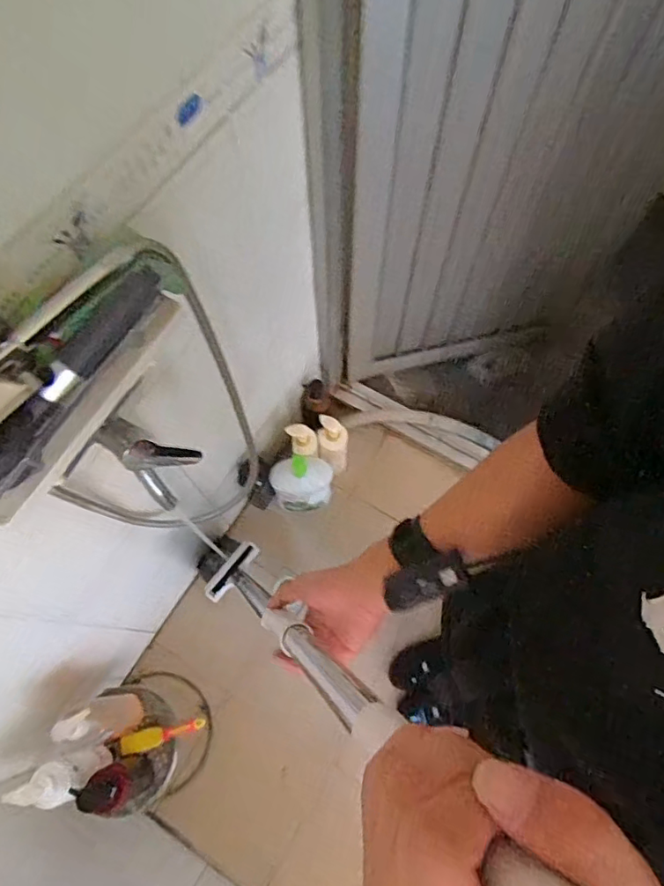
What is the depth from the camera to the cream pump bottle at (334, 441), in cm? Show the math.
Opposite edges: (339, 421), (334, 473)
Physical size parallel to the image plane: about 15.5 cm
Size in the image = sqrt((339 - 334)^2 + (473 - 421)^2) = 52 px
Focal length: about 530 px
Depth = focal length * physical size / size in the image = 530 * 15.5 / 52 = 158.0 cm
